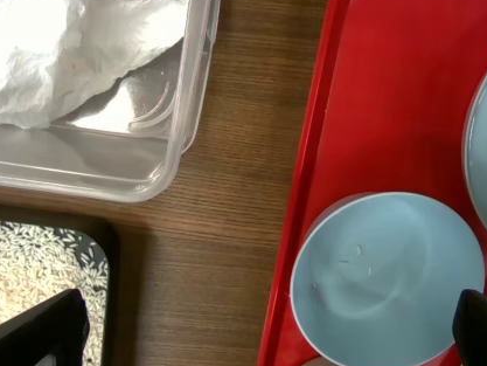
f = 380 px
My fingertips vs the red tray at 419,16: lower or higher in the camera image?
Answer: lower
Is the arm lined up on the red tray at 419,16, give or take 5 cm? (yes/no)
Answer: no
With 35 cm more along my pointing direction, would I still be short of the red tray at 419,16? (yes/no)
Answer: no
